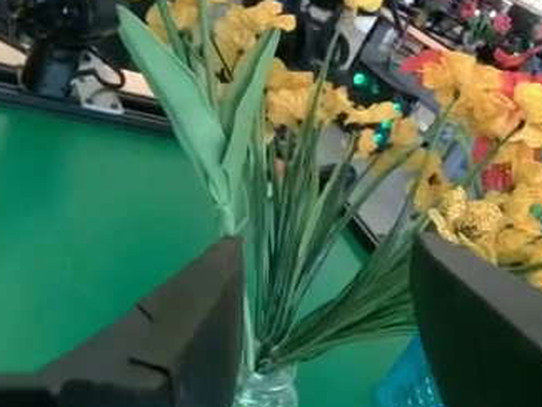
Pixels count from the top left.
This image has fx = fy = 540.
Coming at the blue vase from the side opposite the gripper: is that from the left or right in the image? right
Is nudging the blue vase to the left in the camera frame the way to close the gap between it and the gripper? yes
